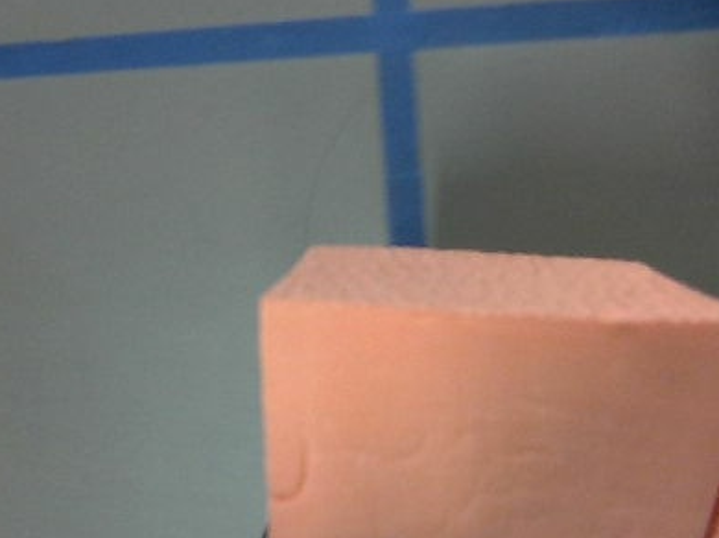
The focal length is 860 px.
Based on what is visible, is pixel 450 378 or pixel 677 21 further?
pixel 677 21

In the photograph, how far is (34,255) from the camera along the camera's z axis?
0.852ft

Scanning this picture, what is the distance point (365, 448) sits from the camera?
9.9cm

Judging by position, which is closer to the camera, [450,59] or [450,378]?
[450,378]

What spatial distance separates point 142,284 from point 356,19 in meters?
0.095

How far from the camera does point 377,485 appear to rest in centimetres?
9.9

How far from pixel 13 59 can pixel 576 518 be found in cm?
22.1

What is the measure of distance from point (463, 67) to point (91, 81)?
10.6 cm

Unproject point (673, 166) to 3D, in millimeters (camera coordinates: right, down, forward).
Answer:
(80, -26, 216)

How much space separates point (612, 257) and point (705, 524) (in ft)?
0.425

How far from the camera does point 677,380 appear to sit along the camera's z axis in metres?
0.095

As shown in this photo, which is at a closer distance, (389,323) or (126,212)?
(389,323)

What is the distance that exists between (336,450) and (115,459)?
17.6 cm

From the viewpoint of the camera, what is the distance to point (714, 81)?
0.214 metres

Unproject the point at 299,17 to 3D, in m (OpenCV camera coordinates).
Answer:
(-0.016, -0.067, 0.238)

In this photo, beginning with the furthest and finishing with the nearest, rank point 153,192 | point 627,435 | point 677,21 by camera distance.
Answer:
point 153,192
point 677,21
point 627,435

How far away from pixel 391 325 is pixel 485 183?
13.8 centimetres

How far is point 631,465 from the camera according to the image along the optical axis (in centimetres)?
9.7

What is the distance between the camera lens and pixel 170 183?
0.249m

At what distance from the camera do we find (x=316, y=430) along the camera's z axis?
0.099m

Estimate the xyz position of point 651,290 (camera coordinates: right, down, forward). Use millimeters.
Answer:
(41, 3, 118)

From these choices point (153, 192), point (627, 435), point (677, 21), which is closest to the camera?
point (627, 435)

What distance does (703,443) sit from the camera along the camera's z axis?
0.096m
